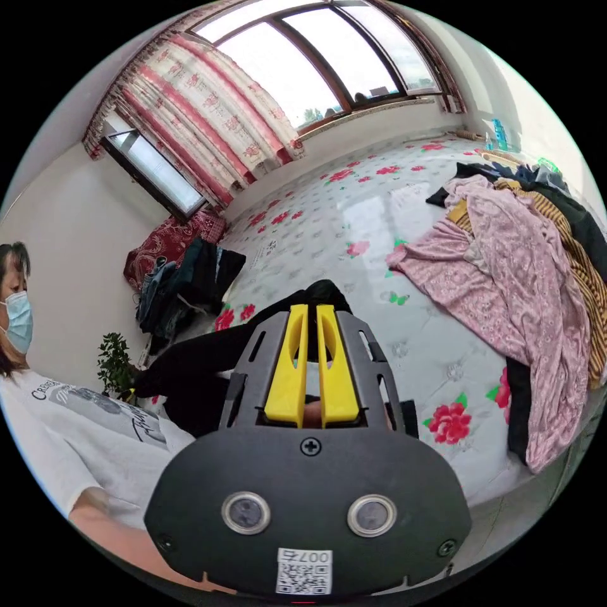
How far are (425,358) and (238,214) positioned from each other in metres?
1.914

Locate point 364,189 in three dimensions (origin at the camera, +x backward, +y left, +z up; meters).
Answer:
(-0.731, -0.295, 0.592)

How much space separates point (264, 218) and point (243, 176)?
0.533m

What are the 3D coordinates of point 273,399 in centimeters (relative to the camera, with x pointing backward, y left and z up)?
(-6.3, 1.2, -3.5)

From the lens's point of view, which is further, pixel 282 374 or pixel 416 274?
pixel 416 274

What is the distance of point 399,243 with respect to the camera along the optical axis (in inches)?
17.74

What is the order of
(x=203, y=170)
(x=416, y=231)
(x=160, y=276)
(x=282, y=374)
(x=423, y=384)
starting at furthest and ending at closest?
(x=203, y=170) → (x=160, y=276) → (x=416, y=231) → (x=423, y=384) → (x=282, y=374)

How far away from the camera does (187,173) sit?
112.9 cm

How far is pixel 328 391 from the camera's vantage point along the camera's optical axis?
66 millimetres

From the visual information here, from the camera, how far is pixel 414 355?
0.290 meters

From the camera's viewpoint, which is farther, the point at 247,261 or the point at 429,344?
the point at 247,261

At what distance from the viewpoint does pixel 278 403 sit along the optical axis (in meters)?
0.062

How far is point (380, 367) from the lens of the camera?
0.073 metres

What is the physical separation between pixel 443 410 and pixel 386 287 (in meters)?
0.293

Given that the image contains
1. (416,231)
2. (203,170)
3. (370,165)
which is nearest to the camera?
(416,231)

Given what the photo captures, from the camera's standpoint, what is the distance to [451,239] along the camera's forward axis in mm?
354

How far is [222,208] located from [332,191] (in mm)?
1156

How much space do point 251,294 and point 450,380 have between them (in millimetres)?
690

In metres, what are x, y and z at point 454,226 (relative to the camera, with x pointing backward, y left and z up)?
(-0.356, -0.420, 0.231)

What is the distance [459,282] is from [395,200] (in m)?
0.456

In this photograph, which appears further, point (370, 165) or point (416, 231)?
point (370, 165)

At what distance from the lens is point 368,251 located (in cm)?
49.3

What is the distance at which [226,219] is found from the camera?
1.609 metres
